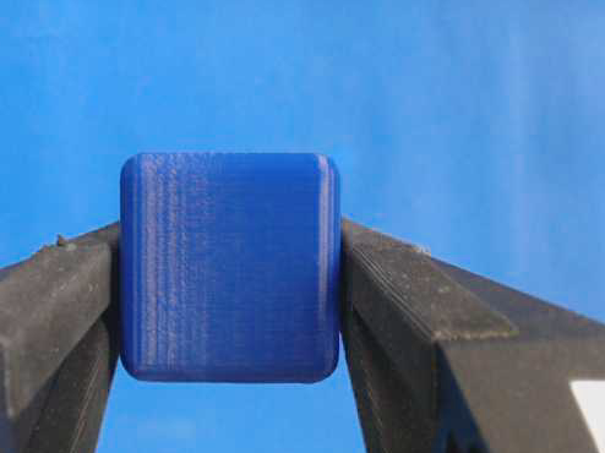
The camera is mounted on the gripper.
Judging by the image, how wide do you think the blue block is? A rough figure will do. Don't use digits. four centimetres
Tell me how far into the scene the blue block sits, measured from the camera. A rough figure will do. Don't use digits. thirteen centimetres
